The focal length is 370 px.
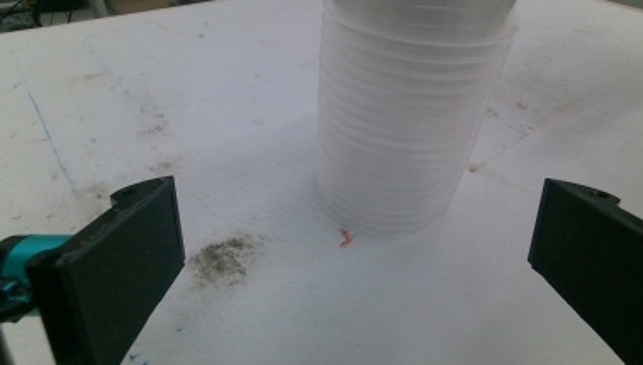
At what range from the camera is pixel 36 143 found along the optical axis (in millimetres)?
213

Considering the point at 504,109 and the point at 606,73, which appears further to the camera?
the point at 606,73

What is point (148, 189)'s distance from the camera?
0.086 meters

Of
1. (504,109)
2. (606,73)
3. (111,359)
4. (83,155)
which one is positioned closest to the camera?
(111,359)

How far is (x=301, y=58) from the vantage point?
0.319m

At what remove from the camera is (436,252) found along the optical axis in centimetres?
16.6

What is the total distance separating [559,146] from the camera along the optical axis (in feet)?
0.770

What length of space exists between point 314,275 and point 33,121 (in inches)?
8.23

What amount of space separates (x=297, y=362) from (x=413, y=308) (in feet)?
0.162

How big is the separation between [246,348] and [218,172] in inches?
3.98

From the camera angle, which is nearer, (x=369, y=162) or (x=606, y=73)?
(x=369, y=162)

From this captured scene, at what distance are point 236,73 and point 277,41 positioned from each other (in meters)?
0.075

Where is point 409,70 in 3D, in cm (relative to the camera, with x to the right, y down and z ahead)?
(3.0, -3.8, 12.4)

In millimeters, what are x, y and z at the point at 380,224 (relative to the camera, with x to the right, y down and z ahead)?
(27, 19, 168)

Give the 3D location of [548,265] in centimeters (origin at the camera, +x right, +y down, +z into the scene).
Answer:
(5.8, 2.1, 9.3)

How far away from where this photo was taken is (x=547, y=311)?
0.478ft

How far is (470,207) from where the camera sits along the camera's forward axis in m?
0.189

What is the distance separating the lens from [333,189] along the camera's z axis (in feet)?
0.562

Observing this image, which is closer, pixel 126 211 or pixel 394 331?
pixel 126 211

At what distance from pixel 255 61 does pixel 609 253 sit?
0.935ft

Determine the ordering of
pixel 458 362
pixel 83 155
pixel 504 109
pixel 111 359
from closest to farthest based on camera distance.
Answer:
pixel 111 359 → pixel 458 362 → pixel 83 155 → pixel 504 109

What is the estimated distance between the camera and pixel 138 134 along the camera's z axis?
8.83 inches

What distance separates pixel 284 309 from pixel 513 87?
26.0cm
